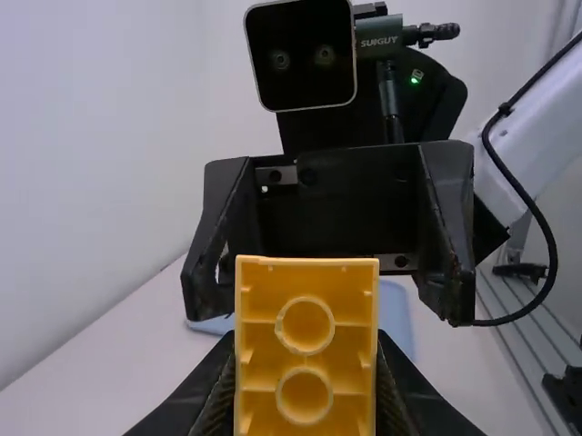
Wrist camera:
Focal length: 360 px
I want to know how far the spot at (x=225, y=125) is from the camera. Its depth is about 93.0 centimeters.
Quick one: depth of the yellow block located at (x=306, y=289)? The yellow block located at (x=306, y=289) sits about 7.9 centimeters away.
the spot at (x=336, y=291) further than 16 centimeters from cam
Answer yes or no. no
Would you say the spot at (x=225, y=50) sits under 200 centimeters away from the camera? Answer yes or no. yes
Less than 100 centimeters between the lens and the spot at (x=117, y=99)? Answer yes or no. yes
